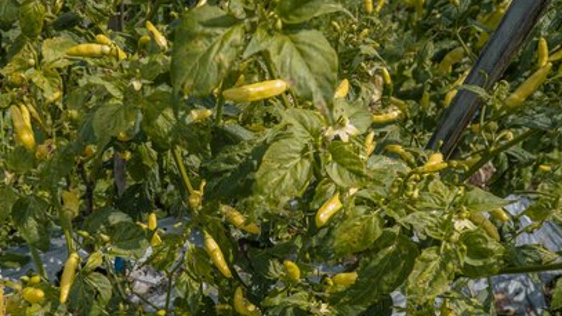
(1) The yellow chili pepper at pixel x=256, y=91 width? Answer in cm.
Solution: The yellow chili pepper at pixel x=256, y=91 has a width of 1.2 cm.
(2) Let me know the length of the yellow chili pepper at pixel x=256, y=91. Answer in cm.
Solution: The overall length of the yellow chili pepper at pixel x=256, y=91 works out to 4.8 cm.
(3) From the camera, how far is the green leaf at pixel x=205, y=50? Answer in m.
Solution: The range from the camera to the green leaf at pixel x=205, y=50 is 0.419 m.
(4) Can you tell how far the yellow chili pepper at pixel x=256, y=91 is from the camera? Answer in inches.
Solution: From the viewpoint of this photo, the yellow chili pepper at pixel x=256, y=91 is 19.6 in away.
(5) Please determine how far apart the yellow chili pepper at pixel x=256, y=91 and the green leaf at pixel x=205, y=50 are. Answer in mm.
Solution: Between the yellow chili pepper at pixel x=256, y=91 and the green leaf at pixel x=205, y=50, the distance is 87 mm.
